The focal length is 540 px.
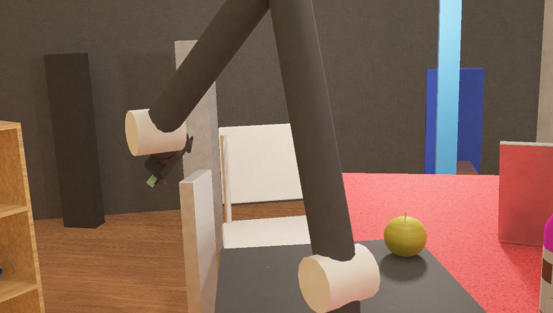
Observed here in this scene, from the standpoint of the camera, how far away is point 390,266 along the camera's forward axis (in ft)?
2.771

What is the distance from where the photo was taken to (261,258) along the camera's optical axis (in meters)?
0.894

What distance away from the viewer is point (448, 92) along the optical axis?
1967 millimetres

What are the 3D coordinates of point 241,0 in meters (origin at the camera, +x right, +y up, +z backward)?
(-0.037, 0.167, -0.578)

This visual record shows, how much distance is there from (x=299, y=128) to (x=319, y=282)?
154 millimetres

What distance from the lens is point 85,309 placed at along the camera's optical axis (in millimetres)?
2492

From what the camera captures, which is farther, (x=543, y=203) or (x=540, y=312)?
(x=543, y=203)

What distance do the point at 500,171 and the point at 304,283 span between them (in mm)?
442

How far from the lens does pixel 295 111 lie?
0.548 meters

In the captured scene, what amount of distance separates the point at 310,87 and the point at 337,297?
209mm

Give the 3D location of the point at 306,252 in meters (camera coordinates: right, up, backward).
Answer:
(0.050, -0.162, -0.913)

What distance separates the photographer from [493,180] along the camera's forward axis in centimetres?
133.6

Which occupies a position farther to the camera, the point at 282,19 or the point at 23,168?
the point at 23,168

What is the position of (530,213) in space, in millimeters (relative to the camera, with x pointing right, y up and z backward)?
(409, -92, -871)

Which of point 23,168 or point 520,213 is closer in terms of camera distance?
point 520,213

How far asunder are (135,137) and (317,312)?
0.307 meters

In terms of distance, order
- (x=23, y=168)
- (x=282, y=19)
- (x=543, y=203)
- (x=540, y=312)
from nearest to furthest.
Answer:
(x=282, y=19), (x=540, y=312), (x=543, y=203), (x=23, y=168)

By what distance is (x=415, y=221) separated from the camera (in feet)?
2.847

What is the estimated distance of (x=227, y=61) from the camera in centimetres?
62.9

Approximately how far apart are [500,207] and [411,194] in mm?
362

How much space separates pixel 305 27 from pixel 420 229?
44.4cm

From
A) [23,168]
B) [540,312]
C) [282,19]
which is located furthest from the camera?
[23,168]

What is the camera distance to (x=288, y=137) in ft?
7.120
